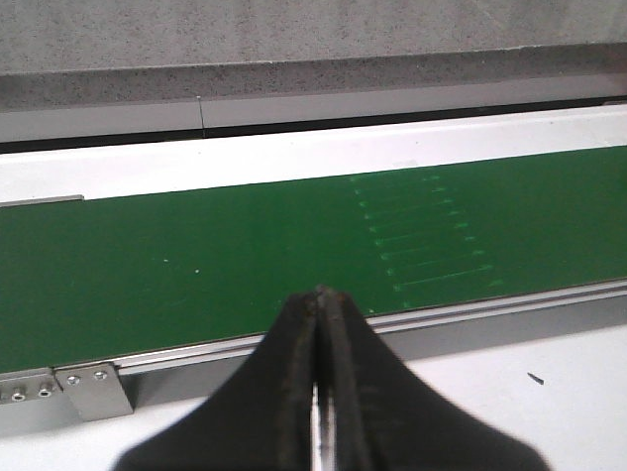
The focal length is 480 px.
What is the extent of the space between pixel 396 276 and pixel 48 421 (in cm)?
26.4

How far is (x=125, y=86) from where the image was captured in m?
0.504

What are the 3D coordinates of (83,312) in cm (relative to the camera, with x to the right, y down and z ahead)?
(-15.2, 5.1, 32.6)

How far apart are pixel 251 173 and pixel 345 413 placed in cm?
47.5

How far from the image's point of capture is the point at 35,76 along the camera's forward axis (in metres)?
0.478

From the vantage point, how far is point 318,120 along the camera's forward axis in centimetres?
59.9

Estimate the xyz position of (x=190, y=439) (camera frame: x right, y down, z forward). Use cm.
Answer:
(-1.5, 2.6, 6.3)

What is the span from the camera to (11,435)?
33.6 cm

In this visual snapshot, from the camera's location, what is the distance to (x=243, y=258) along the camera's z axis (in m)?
0.363

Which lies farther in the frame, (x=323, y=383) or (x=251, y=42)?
(x=251, y=42)

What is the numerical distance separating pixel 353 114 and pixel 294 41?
0.114 m

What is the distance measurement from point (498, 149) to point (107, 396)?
0.487 m

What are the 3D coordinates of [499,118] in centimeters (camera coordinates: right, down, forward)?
(24.2, -15.2, 62.9)

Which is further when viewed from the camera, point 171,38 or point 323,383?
point 171,38

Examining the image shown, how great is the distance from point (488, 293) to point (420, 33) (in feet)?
1.192

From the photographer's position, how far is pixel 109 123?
54.4 centimetres

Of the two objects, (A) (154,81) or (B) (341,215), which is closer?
(B) (341,215)

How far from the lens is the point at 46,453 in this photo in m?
0.330

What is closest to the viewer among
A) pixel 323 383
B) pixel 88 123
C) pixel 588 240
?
pixel 323 383

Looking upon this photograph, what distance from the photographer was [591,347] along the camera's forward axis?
0.404m

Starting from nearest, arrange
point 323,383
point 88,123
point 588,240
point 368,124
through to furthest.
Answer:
point 323,383 < point 588,240 < point 88,123 < point 368,124

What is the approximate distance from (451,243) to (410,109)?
0.290 m

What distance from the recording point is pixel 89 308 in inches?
12.93
